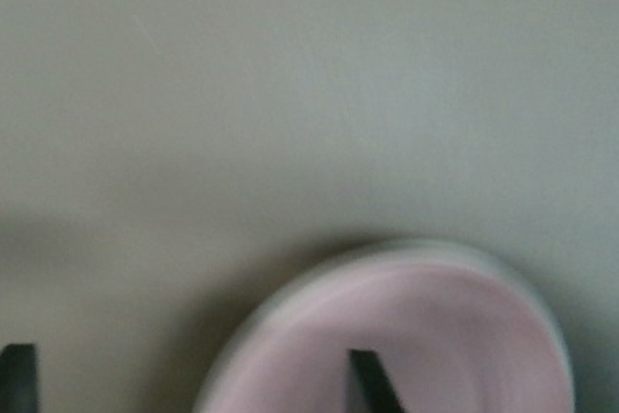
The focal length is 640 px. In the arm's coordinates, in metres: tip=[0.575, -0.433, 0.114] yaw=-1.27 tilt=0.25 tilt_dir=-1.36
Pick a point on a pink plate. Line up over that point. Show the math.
Pink plate: at (423, 326)
Spot straight below the gripper: (142, 269)
Offset right in the image: about 0.122 m
Offset up in the image: about -0.031 m
Image right, in the arm's axes = (cos(yaw), sin(yaw)) = (cos(-1.27), sin(-1.27)) = (0.296, -0.955)
Image up, in the arm's axes = (-sin(yaw), cos(yaw)) = (0.955, 0.296)
Move = offset right * image right + offset up * image up = 0.122 * (0.296, -0.955) + (-0.031) * (0.955, 0.296) = (0.007, -0.126) m
Target = tip + move = (0.575, -0.433) + (0.007, -0.126) = (0.582, -0.559) m
Distance to move = sqrt(0.007^2 + (-0.126)^2) = 0.126 m
Lined up already (within 0.02 m)? 0.126 >= 0.02, so no
